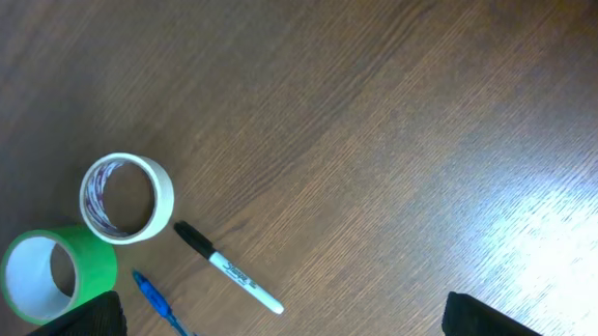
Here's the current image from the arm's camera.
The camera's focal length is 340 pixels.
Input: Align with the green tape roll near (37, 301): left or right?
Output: Hmm, left.
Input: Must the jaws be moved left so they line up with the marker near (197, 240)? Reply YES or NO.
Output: YES
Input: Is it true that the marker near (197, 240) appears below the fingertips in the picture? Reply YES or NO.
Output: NO.
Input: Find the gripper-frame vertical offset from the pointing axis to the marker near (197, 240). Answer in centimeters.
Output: Go 11.8 cm down.
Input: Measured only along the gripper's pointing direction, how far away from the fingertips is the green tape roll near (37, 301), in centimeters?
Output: It's 18.2 cm.
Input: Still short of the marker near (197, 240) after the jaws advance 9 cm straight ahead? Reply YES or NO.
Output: YES
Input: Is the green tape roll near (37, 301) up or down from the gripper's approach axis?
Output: It's down in the gripper's frame.
